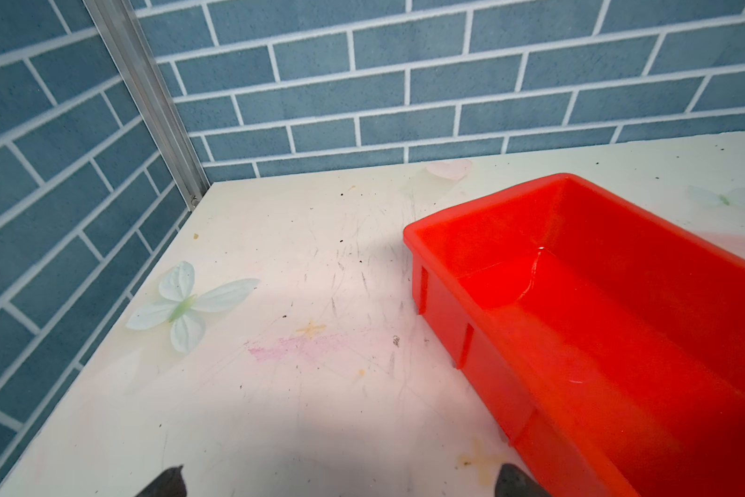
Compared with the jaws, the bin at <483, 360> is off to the right.
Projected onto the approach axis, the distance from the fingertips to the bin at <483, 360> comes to 7 cm.
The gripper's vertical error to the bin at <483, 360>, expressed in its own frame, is 2 cm down.
